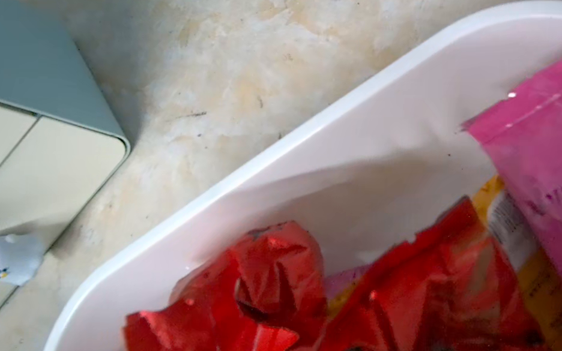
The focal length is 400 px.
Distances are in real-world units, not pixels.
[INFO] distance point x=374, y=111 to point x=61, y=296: 24 centimeters
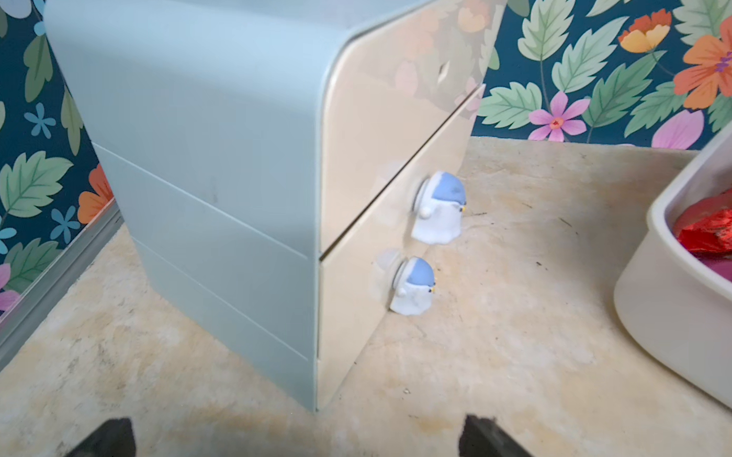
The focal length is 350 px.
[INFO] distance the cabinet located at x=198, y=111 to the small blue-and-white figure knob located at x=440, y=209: 11 centimeters
